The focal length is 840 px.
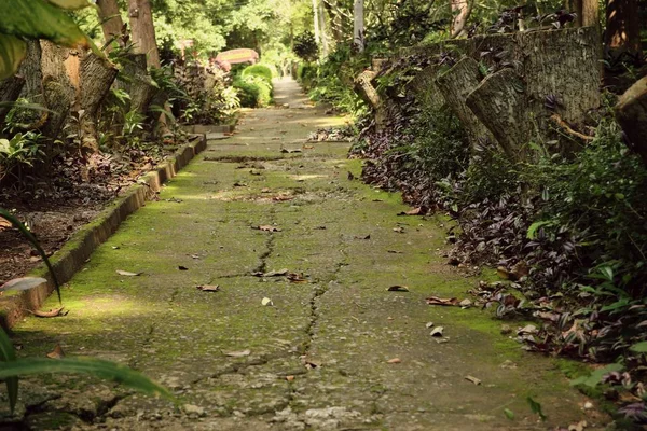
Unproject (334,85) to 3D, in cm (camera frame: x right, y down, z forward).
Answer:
(30, -343, 2212)

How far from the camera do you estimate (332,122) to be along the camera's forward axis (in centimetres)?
1759

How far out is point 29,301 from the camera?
13.8ft

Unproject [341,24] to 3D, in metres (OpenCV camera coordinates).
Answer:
(0.59, -6.35, 27.81)

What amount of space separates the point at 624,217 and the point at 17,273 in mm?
3263

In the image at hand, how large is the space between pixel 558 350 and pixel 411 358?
0.61 m

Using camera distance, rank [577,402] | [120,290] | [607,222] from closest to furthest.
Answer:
[577,402] → [607,222] → [120,290]

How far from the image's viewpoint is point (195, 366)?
11.3ft

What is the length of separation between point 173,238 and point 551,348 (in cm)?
333

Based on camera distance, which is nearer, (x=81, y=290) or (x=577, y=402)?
(x=577, y=402)

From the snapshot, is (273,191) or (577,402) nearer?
(577,402)

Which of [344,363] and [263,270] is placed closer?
[344,363]

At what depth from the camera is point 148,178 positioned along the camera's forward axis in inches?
327

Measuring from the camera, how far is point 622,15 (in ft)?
29.6

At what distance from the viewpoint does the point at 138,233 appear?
6328 millimetres

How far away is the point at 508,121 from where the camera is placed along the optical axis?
518 centimetres

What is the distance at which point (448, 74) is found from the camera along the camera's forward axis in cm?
619

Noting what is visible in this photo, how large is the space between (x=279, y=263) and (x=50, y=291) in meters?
1.43

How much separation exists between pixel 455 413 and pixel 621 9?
722 cm

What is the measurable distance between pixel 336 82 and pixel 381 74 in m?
12.1

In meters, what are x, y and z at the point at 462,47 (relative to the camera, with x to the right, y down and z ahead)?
(1.21, -1.47, 7.33)

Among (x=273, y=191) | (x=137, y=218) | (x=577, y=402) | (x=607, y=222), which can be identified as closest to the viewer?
(x=577, y=402)

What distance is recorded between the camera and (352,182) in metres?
8.80
